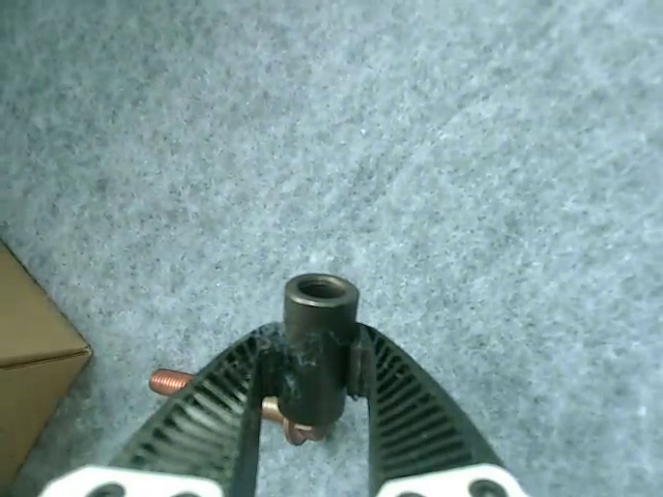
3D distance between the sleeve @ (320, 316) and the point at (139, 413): 5 in
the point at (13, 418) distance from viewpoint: 7 in
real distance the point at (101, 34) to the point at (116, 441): 7 in
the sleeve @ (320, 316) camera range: 4 in
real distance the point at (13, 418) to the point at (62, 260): 3 in
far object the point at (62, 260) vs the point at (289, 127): the point at (62, 260)
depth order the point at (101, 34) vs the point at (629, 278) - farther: the point at (101, 34)
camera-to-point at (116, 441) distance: 8 in
